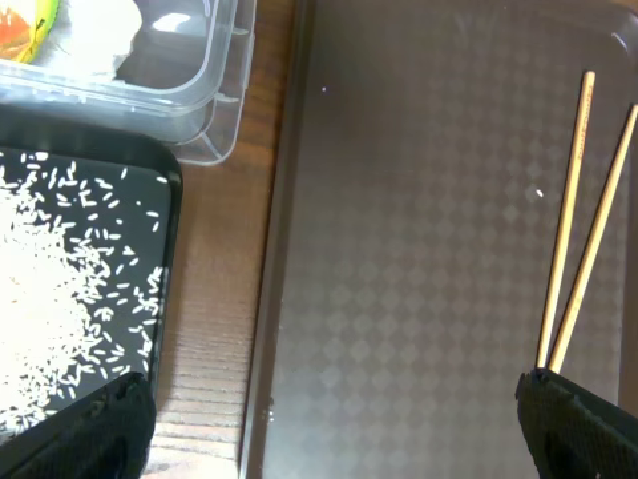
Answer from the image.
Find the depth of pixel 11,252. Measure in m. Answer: 0.244
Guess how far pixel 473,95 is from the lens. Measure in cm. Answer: 31.5
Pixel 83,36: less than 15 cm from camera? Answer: no
